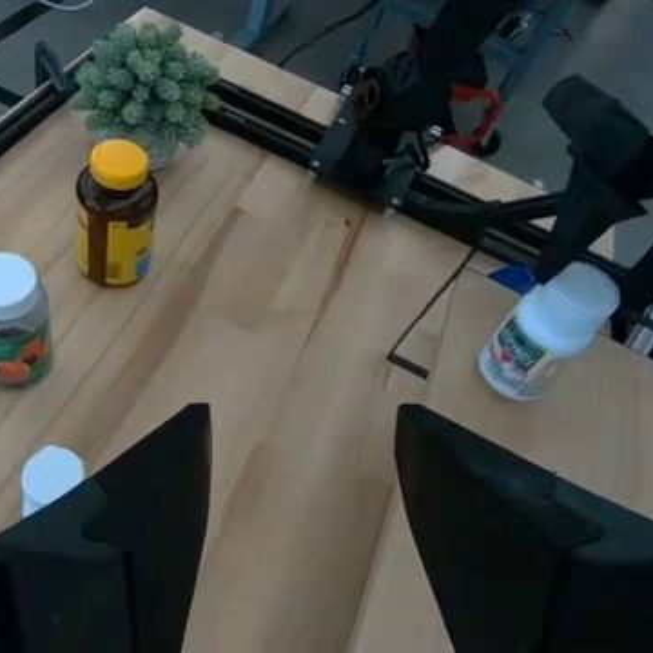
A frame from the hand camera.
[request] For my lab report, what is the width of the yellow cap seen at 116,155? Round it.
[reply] 5 centimeters
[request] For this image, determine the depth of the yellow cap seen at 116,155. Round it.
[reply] 49 centimeters
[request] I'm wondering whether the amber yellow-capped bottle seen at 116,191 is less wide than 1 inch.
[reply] no
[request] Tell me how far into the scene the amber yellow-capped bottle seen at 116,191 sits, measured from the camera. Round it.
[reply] 49 centimeters
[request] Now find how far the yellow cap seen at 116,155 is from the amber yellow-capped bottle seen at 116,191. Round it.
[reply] 3 centimeters
